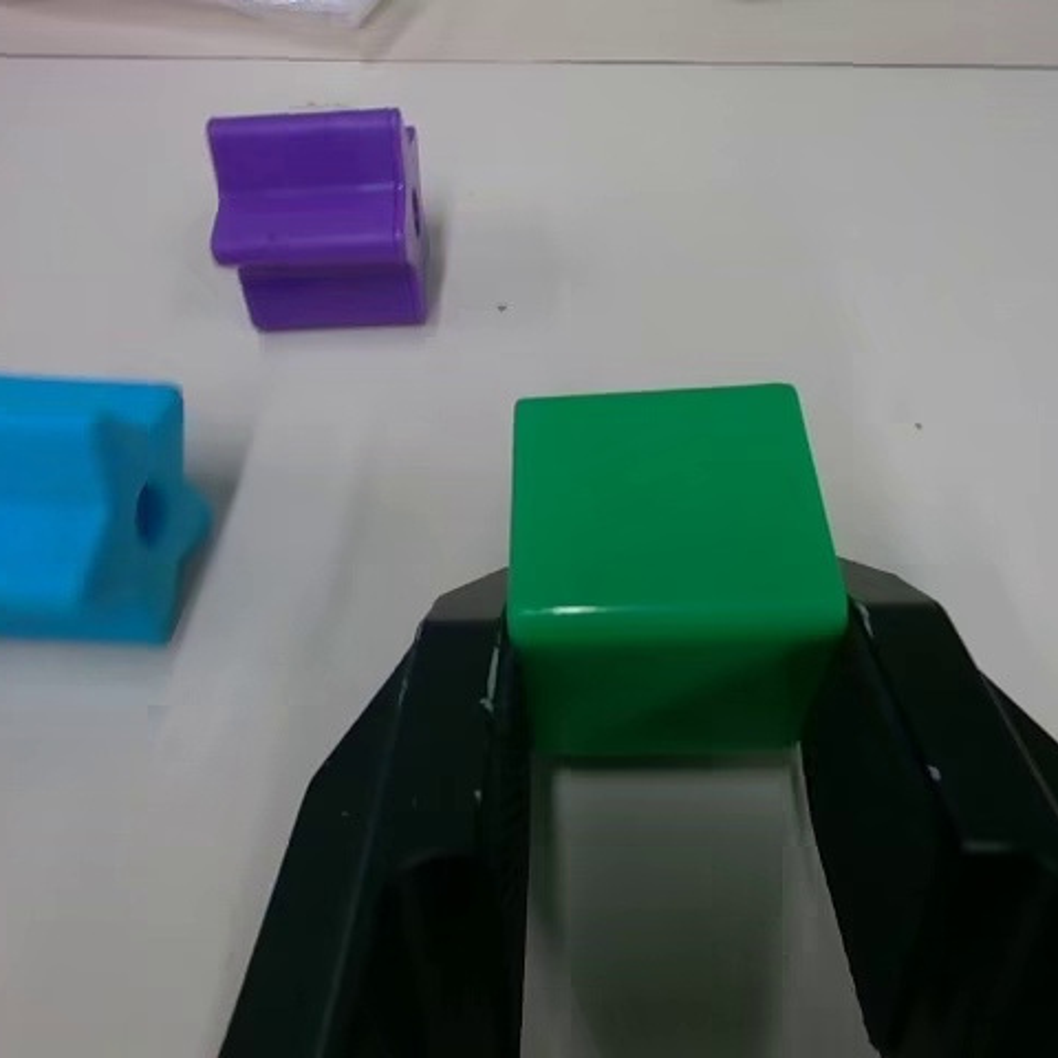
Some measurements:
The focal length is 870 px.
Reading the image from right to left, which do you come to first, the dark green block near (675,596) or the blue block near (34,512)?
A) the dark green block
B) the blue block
A
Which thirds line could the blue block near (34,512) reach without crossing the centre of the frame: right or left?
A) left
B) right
A
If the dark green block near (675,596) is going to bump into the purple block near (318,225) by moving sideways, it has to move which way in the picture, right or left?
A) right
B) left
B
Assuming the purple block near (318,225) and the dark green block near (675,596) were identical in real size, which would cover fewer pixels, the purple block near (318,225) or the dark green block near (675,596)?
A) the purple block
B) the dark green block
A
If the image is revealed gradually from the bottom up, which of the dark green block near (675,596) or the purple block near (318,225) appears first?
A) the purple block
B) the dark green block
B
